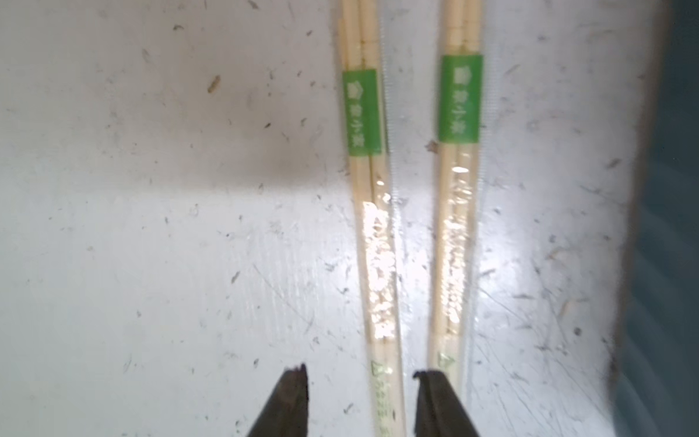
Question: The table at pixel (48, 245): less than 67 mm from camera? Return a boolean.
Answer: false

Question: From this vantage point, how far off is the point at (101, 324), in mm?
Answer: 171 mm

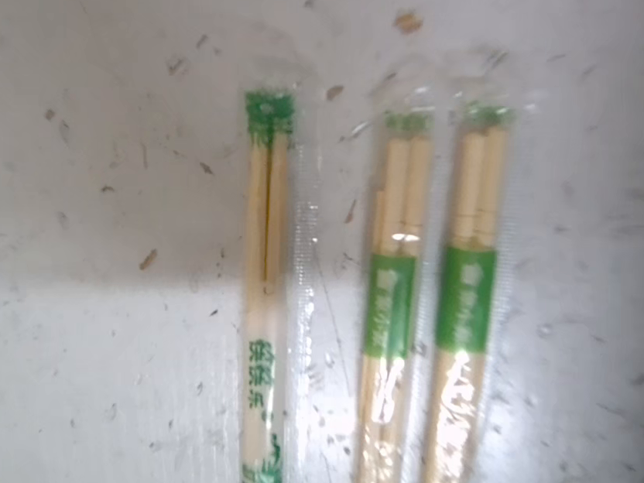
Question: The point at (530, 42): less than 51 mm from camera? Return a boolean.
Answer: false

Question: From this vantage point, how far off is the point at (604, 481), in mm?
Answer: 154 mm

